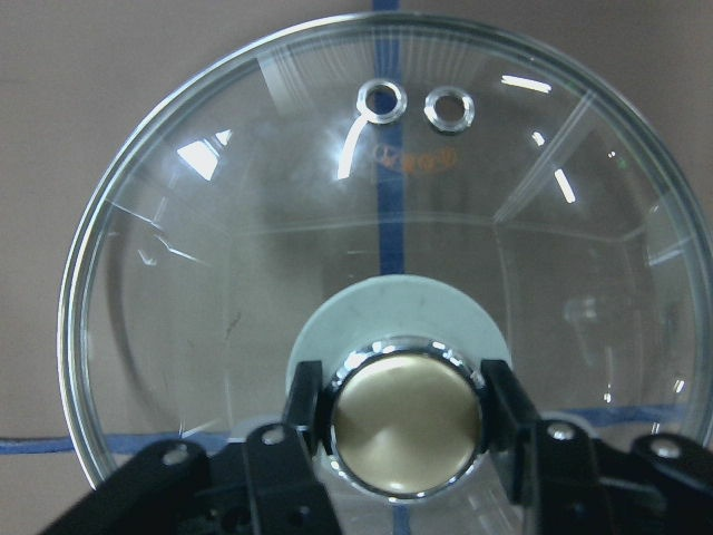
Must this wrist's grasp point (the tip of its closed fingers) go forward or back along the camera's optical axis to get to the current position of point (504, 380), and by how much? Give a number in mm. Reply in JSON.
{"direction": "back", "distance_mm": 22}

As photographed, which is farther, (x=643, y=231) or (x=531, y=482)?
(x=643, y=231)

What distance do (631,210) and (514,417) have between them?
0.124 metres

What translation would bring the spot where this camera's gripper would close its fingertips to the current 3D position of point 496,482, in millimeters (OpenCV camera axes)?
(48, 60, 78)

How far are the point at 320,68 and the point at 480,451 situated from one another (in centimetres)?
14.3

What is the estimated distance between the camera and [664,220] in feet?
0.664

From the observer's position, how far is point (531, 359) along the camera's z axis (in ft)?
0.740

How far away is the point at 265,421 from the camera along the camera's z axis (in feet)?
0.748

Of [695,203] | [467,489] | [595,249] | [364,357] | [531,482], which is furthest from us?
[467,489]

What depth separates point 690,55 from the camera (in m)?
0.199

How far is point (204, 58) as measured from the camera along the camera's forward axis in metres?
0.194

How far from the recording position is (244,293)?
21.5 centimetres

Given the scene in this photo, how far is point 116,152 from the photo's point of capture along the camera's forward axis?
7.86 inches

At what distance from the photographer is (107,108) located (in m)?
0.197

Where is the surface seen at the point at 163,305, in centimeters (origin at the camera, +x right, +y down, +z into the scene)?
(-8.3, 1.7, 21.5)

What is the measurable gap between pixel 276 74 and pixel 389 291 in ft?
0.331

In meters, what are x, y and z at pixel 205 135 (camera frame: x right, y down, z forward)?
(-0.061, -0.050, 0.199)

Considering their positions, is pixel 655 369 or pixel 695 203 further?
pixel 655 369

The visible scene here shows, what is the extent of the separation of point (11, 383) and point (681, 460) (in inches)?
9.60

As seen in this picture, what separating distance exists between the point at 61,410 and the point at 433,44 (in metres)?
0.215

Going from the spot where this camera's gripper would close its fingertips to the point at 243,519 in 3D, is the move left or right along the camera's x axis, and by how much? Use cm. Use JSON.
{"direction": "left", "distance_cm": 3.5}

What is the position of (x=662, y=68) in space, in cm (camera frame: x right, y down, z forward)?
(11.4, -7.6, 20.0)

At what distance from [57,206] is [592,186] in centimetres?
21.0

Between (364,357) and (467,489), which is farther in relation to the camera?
(467,489)

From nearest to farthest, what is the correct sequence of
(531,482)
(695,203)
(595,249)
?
(531,482)
(695,203)
(595,249)

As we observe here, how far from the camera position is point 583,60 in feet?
0.651

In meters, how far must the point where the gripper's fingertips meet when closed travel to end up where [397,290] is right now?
0.035
